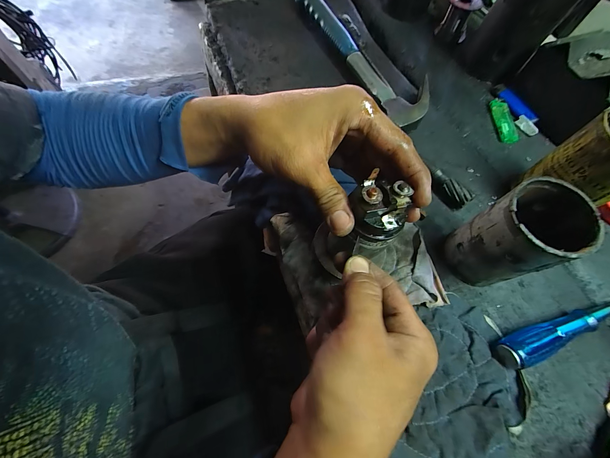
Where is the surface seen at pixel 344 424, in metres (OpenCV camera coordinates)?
(0.019, 0.095, 0.131)

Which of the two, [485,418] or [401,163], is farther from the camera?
[485,418]

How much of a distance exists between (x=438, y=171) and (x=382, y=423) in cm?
28.9

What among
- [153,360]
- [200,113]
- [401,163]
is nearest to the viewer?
[401,163]

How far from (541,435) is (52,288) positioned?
0.44m

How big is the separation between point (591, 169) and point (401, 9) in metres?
0.42

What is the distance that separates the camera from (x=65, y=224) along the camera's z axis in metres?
1.11

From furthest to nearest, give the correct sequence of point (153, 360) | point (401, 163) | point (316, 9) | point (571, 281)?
point (316, 9)
point (153, 360)
point (571, 281)
point (401, 163)

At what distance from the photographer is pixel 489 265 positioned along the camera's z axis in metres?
0.25

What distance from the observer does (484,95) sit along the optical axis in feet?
1.38

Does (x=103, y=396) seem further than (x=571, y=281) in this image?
No

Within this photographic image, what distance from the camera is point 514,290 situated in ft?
0.95

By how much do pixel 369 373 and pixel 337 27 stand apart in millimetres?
510

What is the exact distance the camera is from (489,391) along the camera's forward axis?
234 millimetres

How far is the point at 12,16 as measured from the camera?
1351 mm

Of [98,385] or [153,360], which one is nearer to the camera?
[98,385]

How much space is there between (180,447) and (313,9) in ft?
2.21

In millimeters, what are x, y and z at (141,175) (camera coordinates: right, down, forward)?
(-162, -53, 267)

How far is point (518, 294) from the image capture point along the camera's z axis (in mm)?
288

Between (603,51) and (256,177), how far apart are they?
1.568 feet

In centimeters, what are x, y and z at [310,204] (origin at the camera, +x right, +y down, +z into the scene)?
(0.6, -2.7, 29.3)

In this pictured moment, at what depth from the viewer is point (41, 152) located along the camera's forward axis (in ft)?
0.79

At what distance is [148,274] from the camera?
44.6cm
